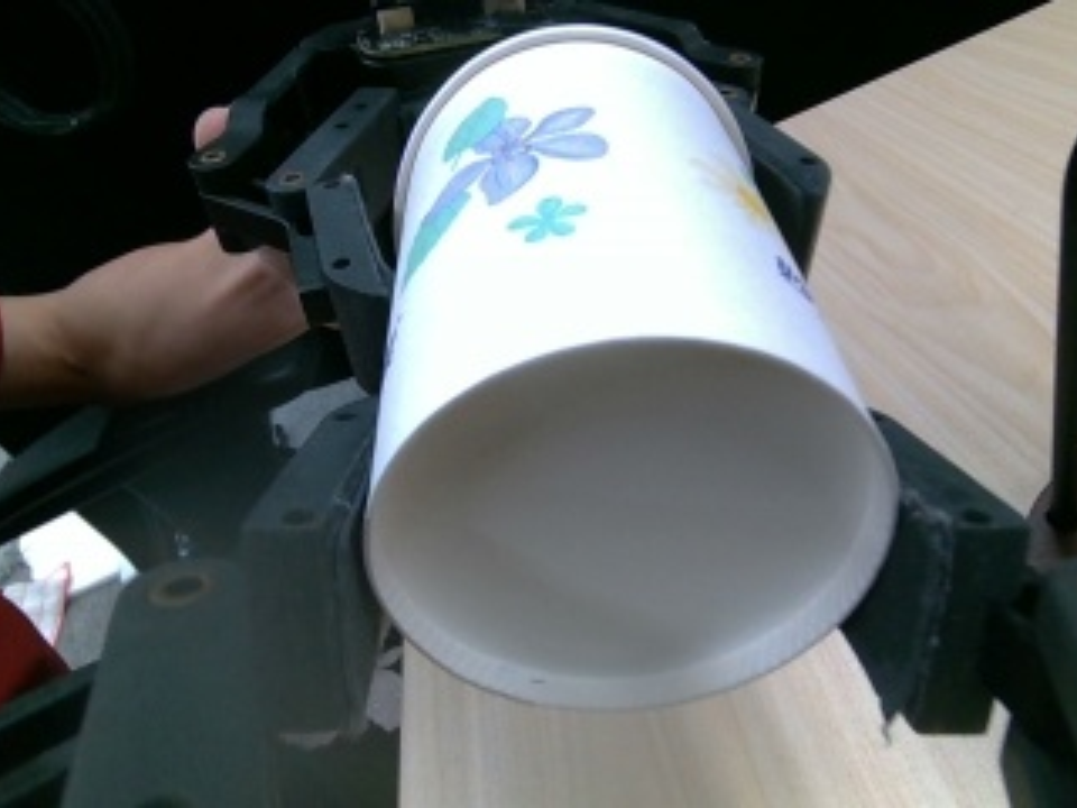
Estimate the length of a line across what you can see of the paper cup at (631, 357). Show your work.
Real size: about 4.8 cm
Opposite edges: (376, 477), (802, 278)
Size in pixels = sqrt((802 - 376)^2 + (477 - 278)^2) = 470 px
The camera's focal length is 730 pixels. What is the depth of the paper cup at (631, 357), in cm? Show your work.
Distance = focal length * real size / size in pixels = 730 * 4.8 / 470 = 7.5 cm
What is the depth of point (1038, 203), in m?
0.318
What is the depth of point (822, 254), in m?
0.353
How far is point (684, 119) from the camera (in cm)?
9.7
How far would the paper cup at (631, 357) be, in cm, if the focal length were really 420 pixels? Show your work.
Distance = focal length * real size / size in pixels = 420 * 4.8 / 470 = 4.3 cm
